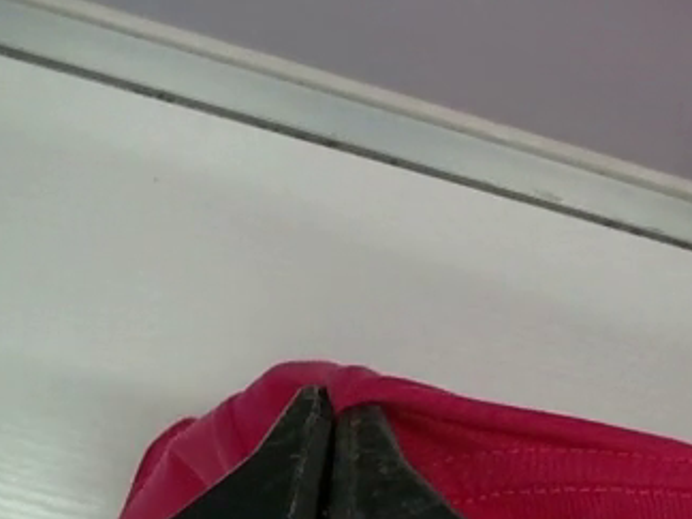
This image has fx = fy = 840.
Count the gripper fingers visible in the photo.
Two gripper fingers are visible.
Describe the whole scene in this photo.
A dark two-fingered gripper at the bottom of the view is pinching a crimson-pink fabric item with visible stitching. The fabric is over a plain, pale surface that has a slight sheen at the lower left. A dark line and a light strip run diagonally along the surface's far edge, with a greyish-purple area beyond.
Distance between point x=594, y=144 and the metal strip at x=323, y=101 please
~12.3 cm
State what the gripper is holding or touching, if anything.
The gripper is pinching a piece of crimson-pink fabric between its fingertips.
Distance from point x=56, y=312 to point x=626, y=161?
~25.5 cm
